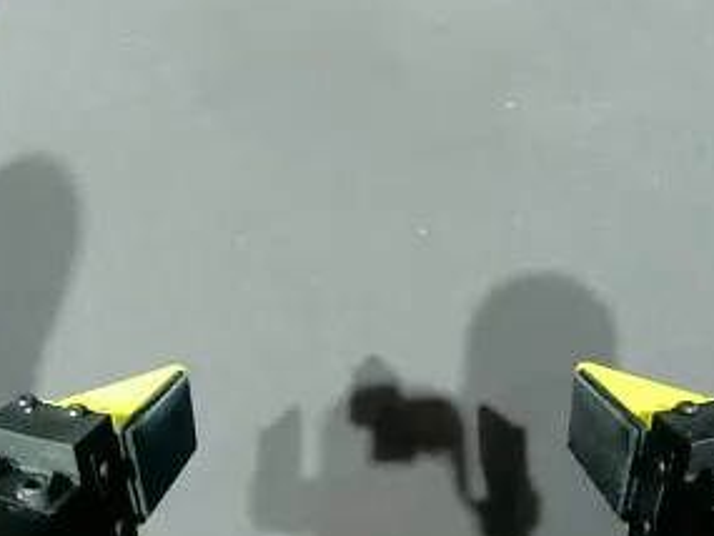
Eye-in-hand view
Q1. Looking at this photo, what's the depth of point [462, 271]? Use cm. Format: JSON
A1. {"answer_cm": 26.1}

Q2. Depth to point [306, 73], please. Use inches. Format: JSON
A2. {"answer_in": 11.9}

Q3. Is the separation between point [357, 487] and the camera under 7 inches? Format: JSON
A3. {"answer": false}

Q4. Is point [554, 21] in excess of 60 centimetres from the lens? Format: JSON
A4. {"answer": false}

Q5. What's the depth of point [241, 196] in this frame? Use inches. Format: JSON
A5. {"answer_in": 11.4}

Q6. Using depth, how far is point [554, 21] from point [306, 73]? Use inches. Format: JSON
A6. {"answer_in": 6.2}

